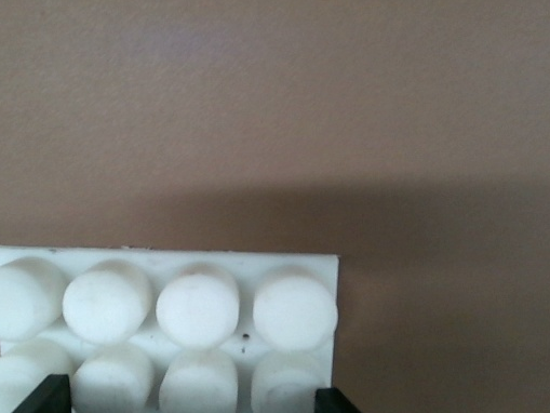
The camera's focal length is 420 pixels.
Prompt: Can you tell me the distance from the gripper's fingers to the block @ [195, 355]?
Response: 3.6cm

